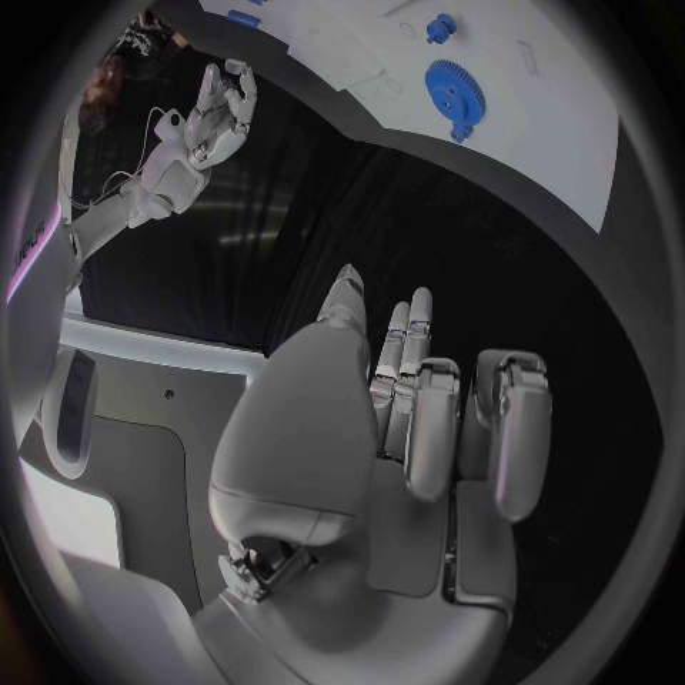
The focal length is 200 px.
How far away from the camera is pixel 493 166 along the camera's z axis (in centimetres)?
14.1

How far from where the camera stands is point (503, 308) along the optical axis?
1.173 feet

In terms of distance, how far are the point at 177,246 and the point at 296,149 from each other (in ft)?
2.50

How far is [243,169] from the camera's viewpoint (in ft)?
2.46

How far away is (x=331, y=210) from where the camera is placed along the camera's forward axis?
0.94 meters

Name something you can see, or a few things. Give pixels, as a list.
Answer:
- gear [454, 99]

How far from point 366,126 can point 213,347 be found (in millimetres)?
1434

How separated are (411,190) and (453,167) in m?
0.42

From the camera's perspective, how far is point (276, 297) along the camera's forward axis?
1315 millimetres

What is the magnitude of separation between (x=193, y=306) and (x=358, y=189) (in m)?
1.15

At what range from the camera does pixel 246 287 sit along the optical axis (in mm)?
1166

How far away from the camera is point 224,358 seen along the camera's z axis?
4.237 feet

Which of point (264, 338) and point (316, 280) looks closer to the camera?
point (316, 280)

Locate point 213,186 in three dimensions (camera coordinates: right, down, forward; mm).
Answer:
(-651, -625, 729)

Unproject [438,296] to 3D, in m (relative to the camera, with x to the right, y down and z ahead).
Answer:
(0.251, -0.101, 0.484)

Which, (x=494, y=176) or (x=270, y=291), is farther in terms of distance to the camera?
(x=270, y=291)

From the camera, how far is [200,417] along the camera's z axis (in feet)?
3.31
